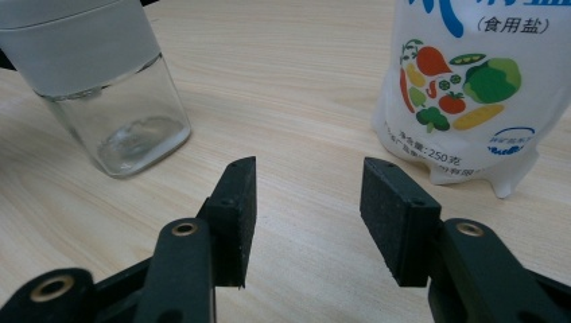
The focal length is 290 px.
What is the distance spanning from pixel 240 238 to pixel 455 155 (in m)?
0.124

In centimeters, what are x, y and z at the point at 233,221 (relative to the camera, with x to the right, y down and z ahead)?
(-1.2, 1.5, 7.1)

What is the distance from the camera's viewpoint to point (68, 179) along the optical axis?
21.1 cm

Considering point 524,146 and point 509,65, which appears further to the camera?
point 524,146

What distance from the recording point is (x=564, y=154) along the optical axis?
0.177m

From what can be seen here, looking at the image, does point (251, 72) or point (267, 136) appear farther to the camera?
point (251, 72)

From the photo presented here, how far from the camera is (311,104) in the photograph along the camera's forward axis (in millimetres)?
248

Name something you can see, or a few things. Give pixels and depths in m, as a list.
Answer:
- pouch (472, 86): 0.121 m
- jar (107, 86): 0.157 m

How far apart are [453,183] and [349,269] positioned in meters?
0.083

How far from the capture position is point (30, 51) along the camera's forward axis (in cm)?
13.5

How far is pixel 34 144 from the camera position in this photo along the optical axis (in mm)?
251

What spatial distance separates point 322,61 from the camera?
0.306 meters

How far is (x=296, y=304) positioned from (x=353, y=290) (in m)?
0.026

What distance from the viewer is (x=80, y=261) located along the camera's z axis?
158 millimetres

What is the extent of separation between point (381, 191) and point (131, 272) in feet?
0.222

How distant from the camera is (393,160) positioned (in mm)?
189

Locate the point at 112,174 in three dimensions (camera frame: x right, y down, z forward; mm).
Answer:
(-119, 9, 200)

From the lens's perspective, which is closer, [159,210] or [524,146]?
[524,146]
